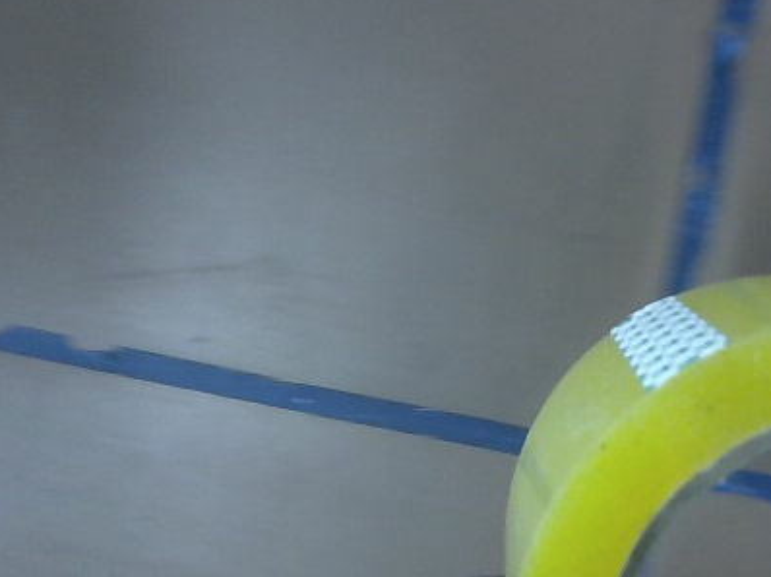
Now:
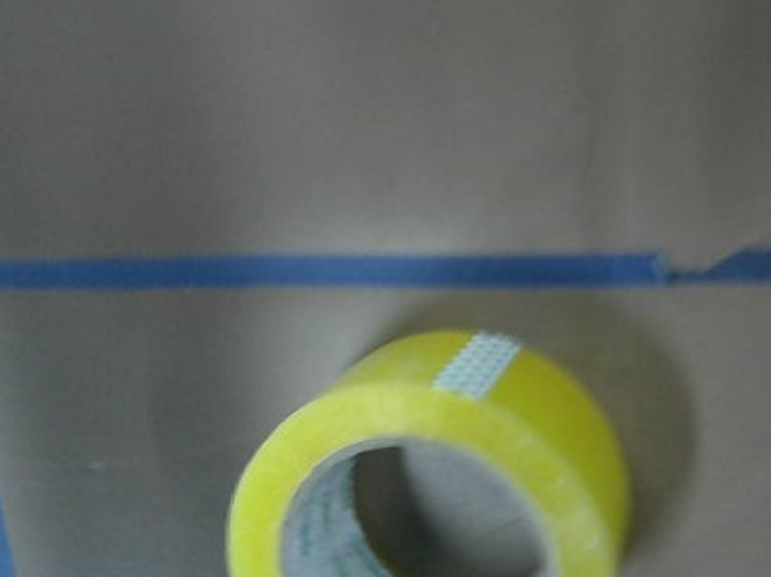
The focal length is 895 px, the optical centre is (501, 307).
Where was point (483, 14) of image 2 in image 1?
out of view
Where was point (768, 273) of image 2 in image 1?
[33, 349]
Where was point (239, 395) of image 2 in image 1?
out of view
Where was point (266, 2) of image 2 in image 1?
out of view
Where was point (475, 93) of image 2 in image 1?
out of view
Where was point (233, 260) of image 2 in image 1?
out of view
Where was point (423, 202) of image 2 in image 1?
out of view
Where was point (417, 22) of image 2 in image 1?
out of view
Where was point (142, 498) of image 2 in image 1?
out of view
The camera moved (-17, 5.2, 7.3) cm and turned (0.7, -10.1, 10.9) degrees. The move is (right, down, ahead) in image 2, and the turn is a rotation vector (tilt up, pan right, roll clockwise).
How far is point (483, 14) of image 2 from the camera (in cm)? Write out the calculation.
Same point in image 1: out of view, so can't triangulate
Estimated depth ≈ 24.6 cm
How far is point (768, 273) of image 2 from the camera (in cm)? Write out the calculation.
Same point in image 1: (33, 349)
Lens distortion: small
With the camera's turn undone = (33, 349) rotated by (-0.7, 10.1, -10.9) degrees = (233, 424)
Shift in x = 233 − 768 = -535 px
Pixels from centre = 233 − 501 = -268 px
Depth = (focal length × move right − pixels from centre × move ahead) ÷ shift = (895 × (-17) − (-268) × 7.3) ÷ (-535) = (-15215 − (-1956.4)) ÷ (-535) = -13258.6 ÷ (-535) = 24.8 cm
